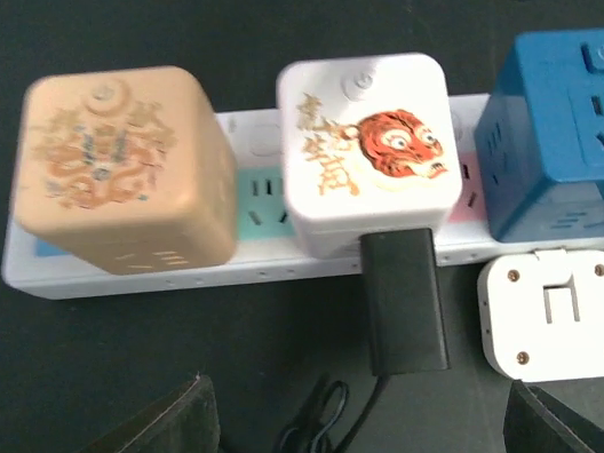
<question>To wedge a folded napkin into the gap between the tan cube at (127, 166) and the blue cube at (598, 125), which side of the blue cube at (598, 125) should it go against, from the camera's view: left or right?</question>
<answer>Left</answer>
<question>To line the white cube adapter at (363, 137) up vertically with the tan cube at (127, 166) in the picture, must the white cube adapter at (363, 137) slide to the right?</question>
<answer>No</answer>
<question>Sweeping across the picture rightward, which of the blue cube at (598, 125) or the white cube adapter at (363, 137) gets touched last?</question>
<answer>The blue cube</answer>
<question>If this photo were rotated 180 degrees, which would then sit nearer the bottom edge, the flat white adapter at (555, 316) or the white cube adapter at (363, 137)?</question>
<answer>The white cube adapter</answer>
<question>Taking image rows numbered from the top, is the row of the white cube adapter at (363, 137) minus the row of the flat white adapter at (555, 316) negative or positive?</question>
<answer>Negative</answer>
